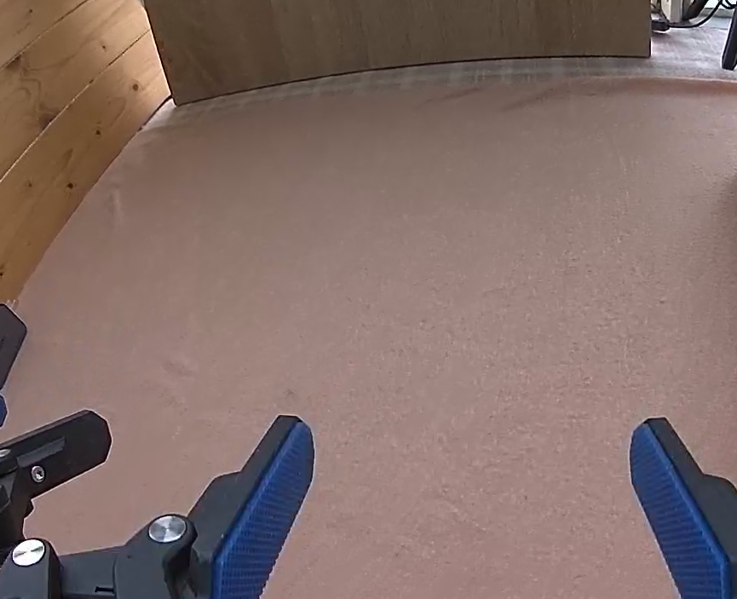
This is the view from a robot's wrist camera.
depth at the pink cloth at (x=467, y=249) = 31.5 centimeters
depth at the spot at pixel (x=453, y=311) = 28.9 centimeters
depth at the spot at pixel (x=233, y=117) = 52.5 centimeters
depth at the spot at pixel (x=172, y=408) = 30.3 centimeters
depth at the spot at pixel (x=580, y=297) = 26.9 centimeters
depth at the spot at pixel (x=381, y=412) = 26.3 centimeters
